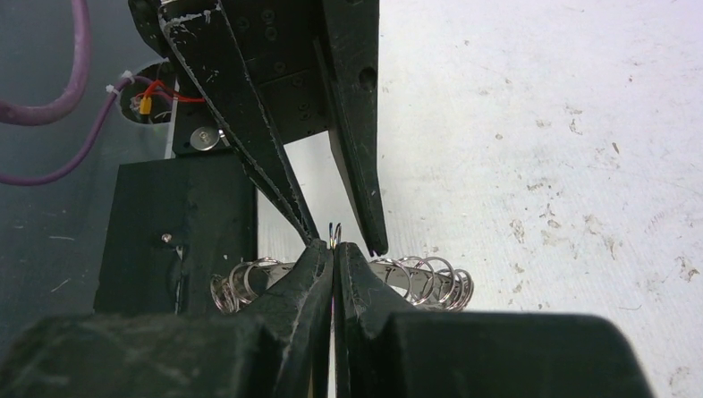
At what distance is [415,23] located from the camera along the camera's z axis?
471 mm

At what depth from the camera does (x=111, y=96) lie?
0.423 metres

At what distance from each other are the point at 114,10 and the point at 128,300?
1.304 feet

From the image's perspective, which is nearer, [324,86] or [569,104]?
[324,86]

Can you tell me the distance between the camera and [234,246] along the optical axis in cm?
33.7

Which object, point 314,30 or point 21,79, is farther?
point 21,79

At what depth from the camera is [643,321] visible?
300mm

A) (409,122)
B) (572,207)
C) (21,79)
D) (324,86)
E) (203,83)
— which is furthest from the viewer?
(21,79)

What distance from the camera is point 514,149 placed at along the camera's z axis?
1.244 ft

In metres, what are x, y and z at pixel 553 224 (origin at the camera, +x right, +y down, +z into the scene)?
(0.175, 0.022, 0.341)

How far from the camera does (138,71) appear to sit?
1.456 feet

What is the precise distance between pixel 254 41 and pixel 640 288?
1.117 feet

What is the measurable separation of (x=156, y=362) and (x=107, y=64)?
529 millimetres

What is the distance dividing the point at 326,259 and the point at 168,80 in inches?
15.33

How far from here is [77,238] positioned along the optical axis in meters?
0.344

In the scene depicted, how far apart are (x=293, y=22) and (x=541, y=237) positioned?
281mm

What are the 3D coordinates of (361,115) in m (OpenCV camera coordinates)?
(0.004, -0.034, 0.161)

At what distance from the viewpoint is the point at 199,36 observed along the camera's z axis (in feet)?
0.423

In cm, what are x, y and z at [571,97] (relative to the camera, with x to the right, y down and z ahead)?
(23.0, -10.6, 41.0)

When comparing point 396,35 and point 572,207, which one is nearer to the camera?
point 572,207

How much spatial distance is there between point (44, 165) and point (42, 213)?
0.058 meters

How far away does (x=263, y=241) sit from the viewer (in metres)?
0.339

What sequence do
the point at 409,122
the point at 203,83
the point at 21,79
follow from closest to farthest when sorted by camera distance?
1. the point at 203,83
2. the point at 409,122
3. the point at 21,79
